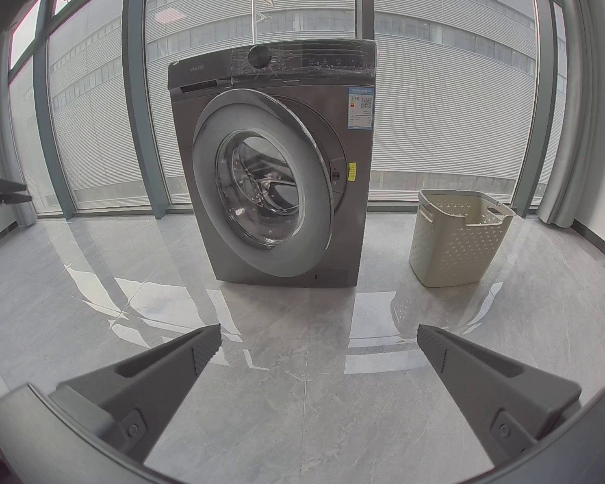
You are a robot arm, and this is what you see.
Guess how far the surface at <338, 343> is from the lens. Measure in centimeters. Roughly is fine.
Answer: 65cm
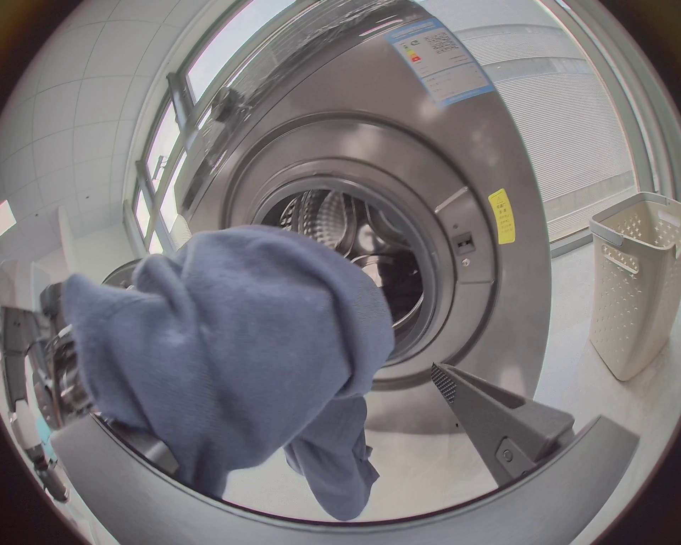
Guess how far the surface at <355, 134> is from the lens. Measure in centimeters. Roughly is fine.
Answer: 17cm
